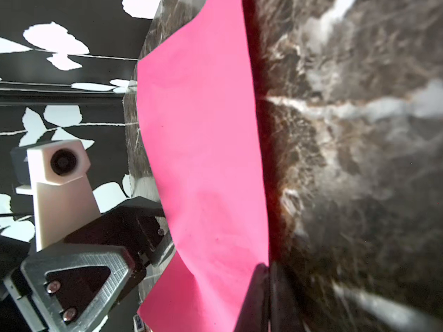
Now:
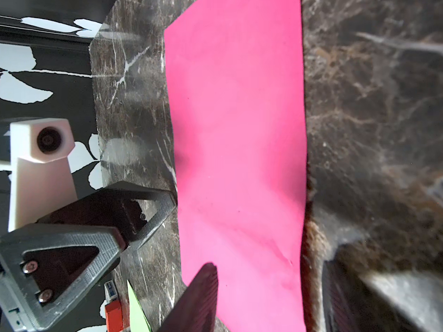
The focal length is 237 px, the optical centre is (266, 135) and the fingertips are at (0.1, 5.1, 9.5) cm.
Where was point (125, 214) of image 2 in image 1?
[141, 231]
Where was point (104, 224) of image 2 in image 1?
[117, 243]
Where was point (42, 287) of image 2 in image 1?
[65, 306]
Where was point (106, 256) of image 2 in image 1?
[118, 276]
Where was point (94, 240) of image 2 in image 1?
[105, 260]
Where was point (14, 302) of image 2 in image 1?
[43, 322]
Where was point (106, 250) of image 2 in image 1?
[117, 271]
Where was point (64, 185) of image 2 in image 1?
[87, 207]
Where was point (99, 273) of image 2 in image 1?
[113, 293]
